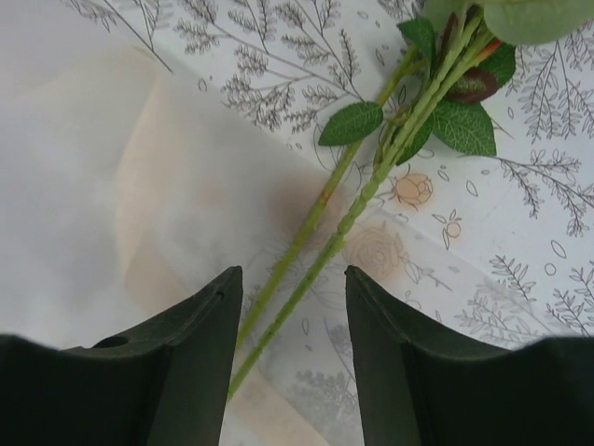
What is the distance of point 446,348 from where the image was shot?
0.069m

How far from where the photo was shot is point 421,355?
62mm

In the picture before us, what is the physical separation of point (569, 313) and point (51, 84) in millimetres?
294

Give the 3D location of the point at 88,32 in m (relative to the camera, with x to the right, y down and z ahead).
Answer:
(-0.109, -0.099, 0.189)

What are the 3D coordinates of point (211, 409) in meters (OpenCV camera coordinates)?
(-0.022, 0.048, 0.094)

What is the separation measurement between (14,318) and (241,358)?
120mm

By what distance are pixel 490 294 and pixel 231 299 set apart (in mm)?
141

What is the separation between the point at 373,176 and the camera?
0.177 m

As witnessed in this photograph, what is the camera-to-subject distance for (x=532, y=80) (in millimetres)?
191

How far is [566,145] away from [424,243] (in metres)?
0.091

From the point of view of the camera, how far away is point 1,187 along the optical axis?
18.8cm

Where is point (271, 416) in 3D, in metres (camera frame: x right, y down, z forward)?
(-0.013, 0.101, 0.188)

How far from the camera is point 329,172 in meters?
0.189

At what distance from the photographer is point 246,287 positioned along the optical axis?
18.9cm

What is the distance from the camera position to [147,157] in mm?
188

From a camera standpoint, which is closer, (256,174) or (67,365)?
(67,365)

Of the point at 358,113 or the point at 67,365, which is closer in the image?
the point at 67,365

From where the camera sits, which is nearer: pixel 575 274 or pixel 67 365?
pixel 67 365

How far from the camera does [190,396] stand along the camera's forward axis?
7.7 centimetres

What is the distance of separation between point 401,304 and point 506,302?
12.1 centimetres

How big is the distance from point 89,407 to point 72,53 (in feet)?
0.662
